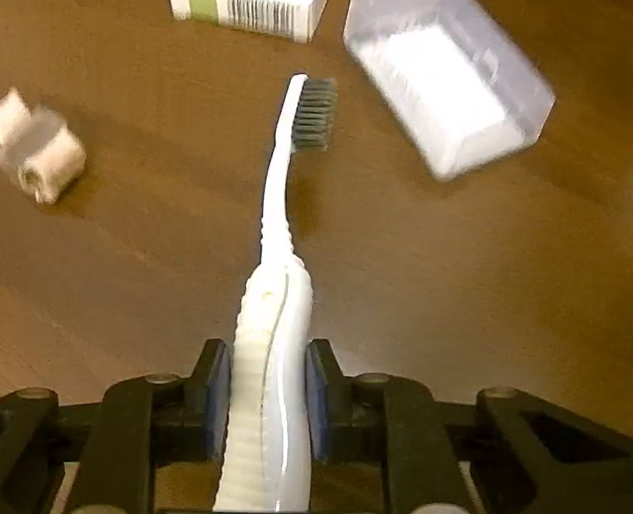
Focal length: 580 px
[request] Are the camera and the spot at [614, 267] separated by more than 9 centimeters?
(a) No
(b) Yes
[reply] b
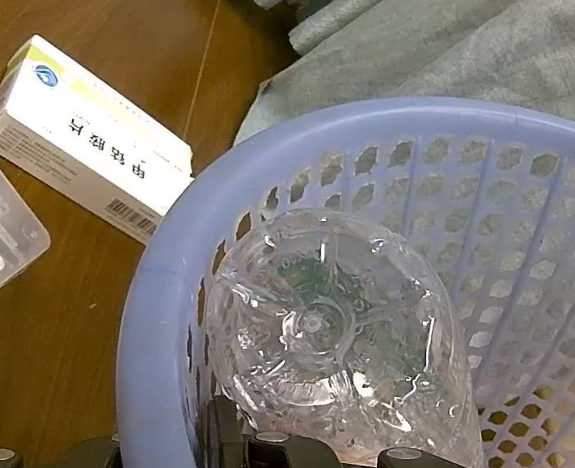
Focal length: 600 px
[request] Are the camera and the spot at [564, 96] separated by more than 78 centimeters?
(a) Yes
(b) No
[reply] b
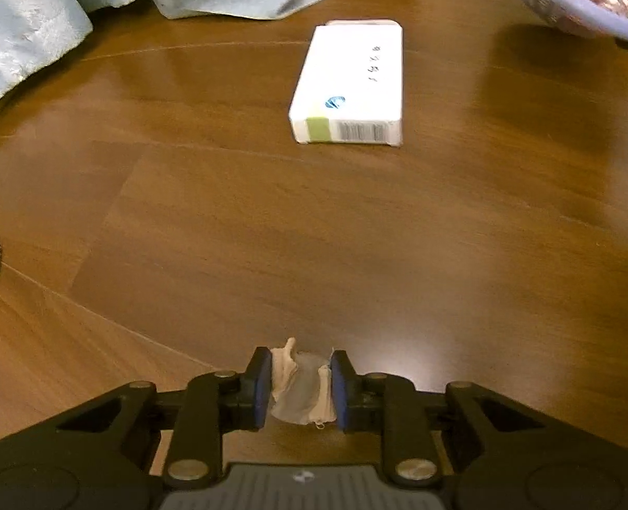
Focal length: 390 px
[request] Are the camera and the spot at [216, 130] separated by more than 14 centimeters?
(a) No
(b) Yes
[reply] b
